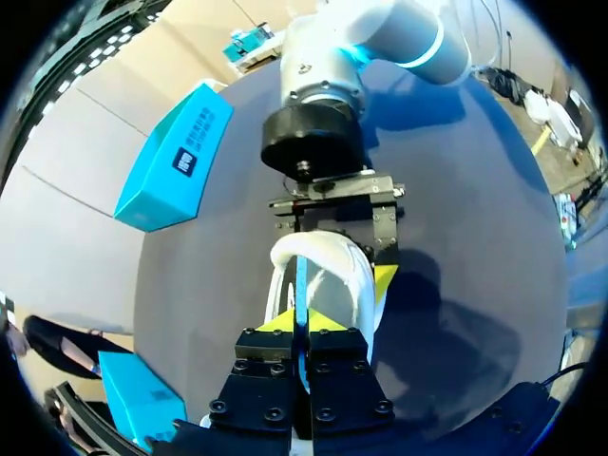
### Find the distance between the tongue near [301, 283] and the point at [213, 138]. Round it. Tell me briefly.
Looks like 48 cm.

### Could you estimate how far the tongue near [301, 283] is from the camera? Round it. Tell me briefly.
11 cm.

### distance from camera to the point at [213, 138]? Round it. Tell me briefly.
I'd say 44 cm.

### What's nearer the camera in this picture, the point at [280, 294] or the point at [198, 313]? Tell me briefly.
That would be the point at [280, 294].

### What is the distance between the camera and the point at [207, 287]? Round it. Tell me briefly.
About 31 cm from the camera.

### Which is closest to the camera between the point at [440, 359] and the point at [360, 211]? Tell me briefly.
the point at [440, 359]

